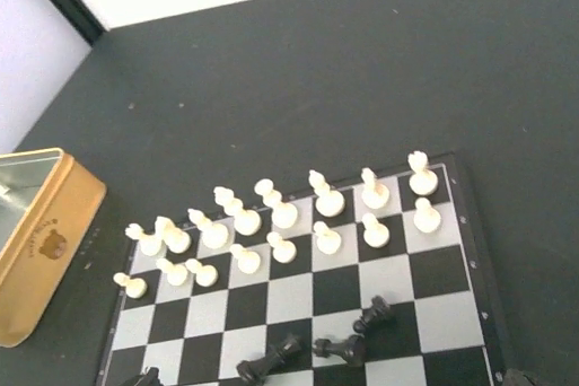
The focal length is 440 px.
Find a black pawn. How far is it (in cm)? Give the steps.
Pixel: (352, 350)
Endpoints: (313, 350), (365, 350)
Size in the image = 365 - 313 = 52 px
Real size ≈ 3.0 cm
Distance from the camera = focal length · real size / size in the image = 440 · 3.0 / 52 = 25.4 cm
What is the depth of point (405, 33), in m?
0.414
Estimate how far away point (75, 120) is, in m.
0.576
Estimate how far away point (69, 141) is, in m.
0.551
